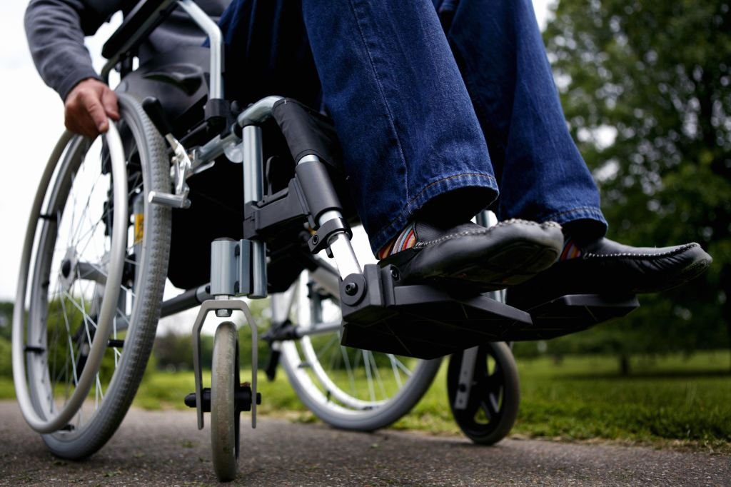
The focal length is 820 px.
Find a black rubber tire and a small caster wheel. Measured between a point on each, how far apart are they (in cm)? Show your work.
Black rubber tire: at (141, 283), depth ≈ 124.1 cm
Small caster wheel: at (225, 402), depth ≈ 110.4 cm
Gap in the image plane ≈ 21.4 cm
Depth gap = 124.1 - 110.4 = 13.7 cm
Distance = √(gap in the image plane² + depth gap²) = √(21.4² + 13.7²) = 25.4 cm
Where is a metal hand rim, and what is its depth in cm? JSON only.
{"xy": [107, 298], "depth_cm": 124.6}
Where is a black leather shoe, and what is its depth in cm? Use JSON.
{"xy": [614, 272], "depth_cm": 117.2}
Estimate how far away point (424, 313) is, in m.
1.016
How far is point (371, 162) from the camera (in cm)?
108.3
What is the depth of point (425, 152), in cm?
104.5
